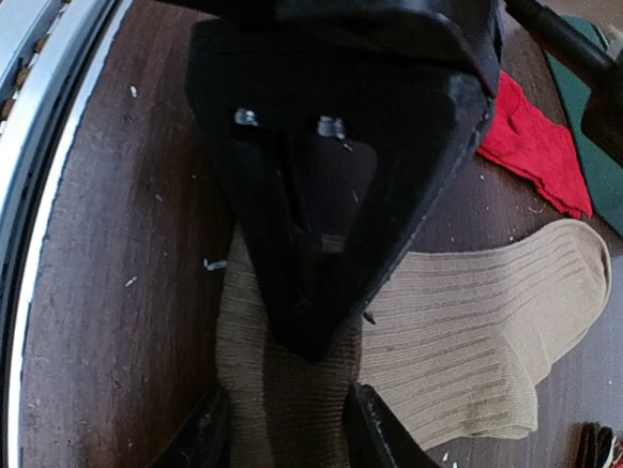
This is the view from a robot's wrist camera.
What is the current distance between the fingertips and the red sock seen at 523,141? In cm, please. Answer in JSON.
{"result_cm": 21.8}
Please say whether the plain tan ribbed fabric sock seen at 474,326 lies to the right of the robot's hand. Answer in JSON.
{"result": true}
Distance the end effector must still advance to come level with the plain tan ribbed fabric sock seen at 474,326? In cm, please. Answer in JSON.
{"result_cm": 4.8}
